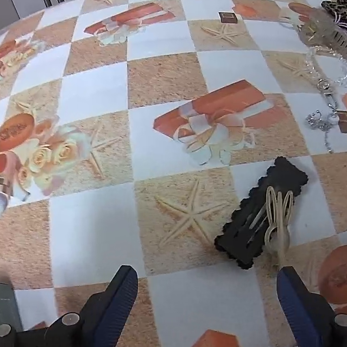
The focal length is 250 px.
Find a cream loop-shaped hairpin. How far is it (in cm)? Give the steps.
Pixel: (278, 215)
Endpoints: (277, 263), (279, 192)
Apparent size = sqrt((279 - 277)^2 + (263 - 192)^2) = 71 px
True size: about 4.6 cm
Distance = focal length * true size / apparent size = 250 * 4.6 / 71 = 16.2 cm
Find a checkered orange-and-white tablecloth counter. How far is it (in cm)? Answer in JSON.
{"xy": [105, 97], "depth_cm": 18.5}
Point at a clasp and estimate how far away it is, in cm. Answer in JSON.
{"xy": [330, 99], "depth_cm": 20.3}
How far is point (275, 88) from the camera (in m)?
0.200
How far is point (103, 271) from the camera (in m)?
0.144
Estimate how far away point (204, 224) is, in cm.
15.8
